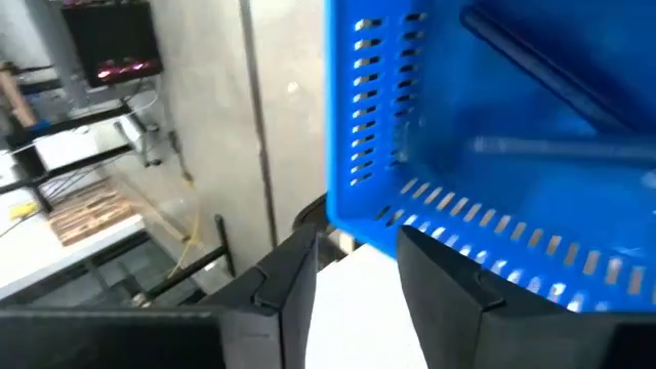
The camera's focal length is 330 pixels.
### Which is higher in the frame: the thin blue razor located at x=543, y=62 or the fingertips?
The thin blue razor located at x=543, y=62

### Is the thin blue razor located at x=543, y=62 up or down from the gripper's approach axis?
Up

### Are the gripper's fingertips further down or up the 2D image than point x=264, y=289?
Up

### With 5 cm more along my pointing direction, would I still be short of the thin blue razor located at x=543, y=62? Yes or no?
No

